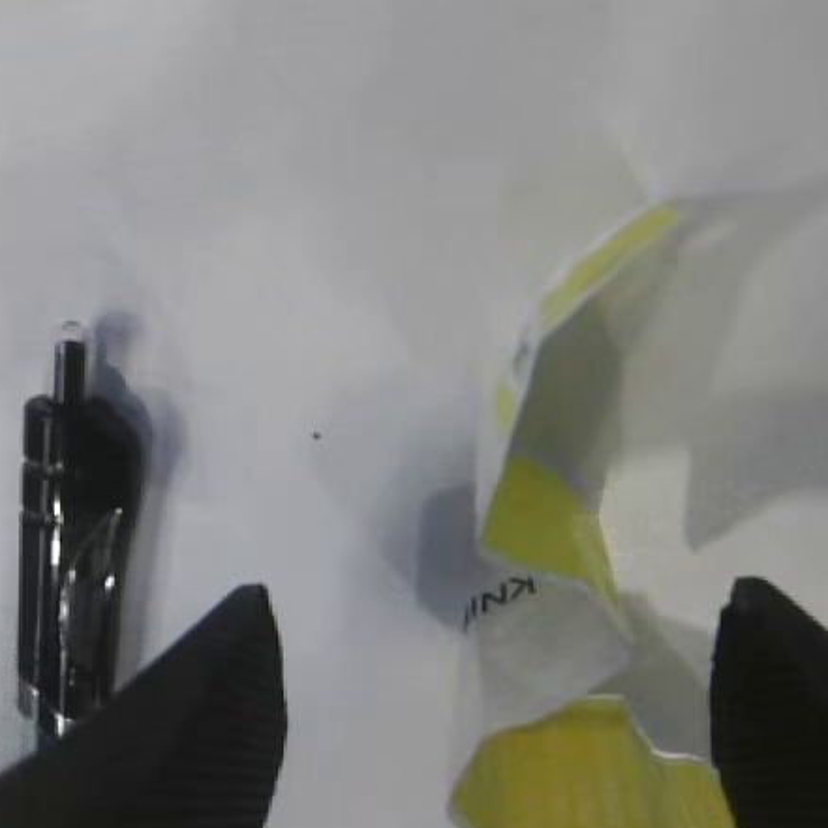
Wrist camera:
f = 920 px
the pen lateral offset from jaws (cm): left: 6
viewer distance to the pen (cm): 13
